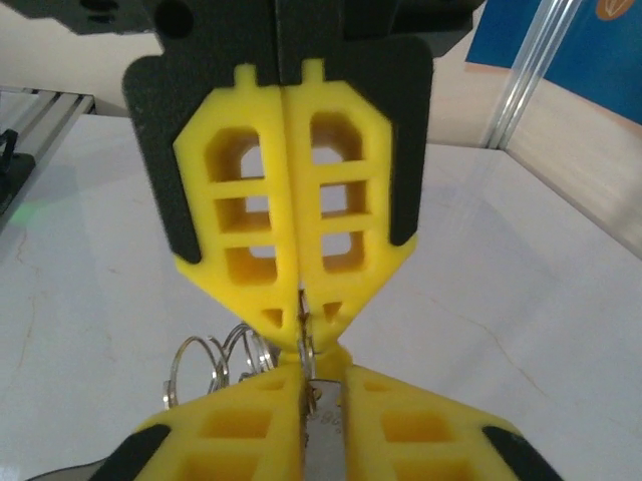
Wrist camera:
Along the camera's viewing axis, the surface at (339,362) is 4 in out.
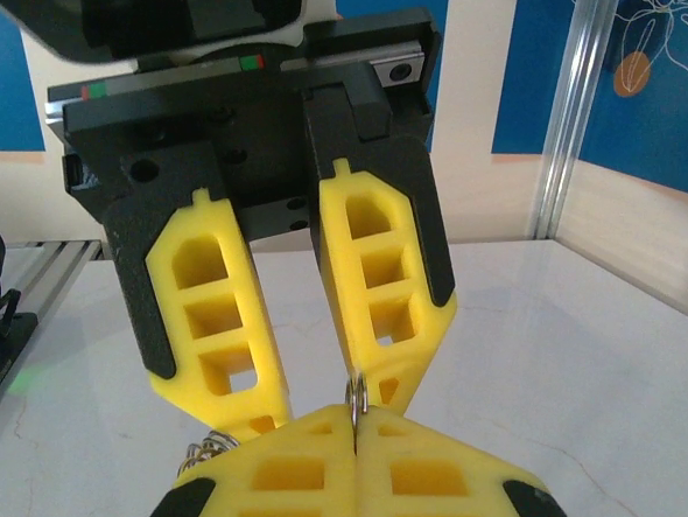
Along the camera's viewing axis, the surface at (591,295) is 23 in out.
